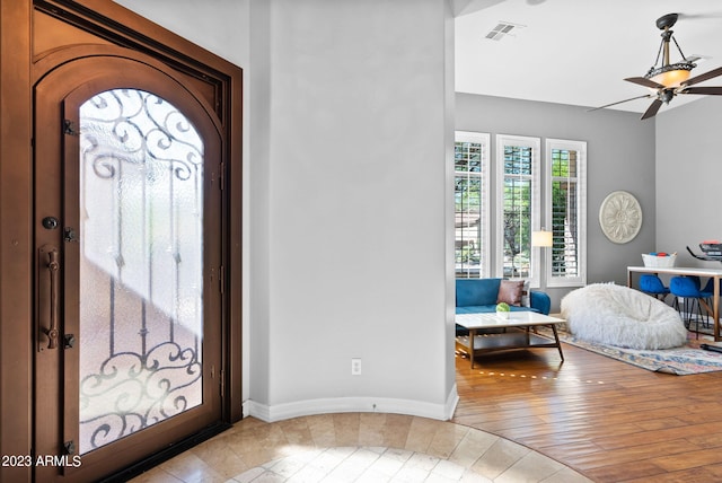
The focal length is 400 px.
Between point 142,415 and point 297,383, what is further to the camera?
point 297,383

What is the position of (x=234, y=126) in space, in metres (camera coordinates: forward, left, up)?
(2.78, 0.88, 0.79)

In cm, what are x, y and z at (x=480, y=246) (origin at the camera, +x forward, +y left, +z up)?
(642, -190, -8)

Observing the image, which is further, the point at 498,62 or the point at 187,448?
the point at 498,62

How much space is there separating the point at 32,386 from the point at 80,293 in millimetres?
439

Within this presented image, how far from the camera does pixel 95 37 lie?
6.77ft

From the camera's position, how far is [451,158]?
3061 mm

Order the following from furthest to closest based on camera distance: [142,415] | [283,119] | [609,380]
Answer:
[609,380] → [283,119] → [142,415]

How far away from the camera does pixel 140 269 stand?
2.26 meters

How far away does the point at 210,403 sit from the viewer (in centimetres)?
267

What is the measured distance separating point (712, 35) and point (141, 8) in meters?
5.66

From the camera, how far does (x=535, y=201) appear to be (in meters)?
6.64

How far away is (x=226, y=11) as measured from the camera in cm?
271

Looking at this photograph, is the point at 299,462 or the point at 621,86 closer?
the point at 299,462

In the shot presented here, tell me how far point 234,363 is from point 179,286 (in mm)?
696

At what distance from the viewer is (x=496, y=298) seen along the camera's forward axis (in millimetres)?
5672

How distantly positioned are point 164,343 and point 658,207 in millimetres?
8186

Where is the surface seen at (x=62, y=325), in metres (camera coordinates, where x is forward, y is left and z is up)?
(1.89, 1.41, -0.40)

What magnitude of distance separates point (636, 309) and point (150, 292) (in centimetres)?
565

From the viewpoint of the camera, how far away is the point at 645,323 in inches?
187

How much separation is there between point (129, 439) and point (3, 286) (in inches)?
41.6

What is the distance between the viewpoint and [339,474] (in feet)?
7.17

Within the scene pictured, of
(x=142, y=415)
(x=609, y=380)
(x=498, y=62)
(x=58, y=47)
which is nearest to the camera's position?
(x=58, y=47)
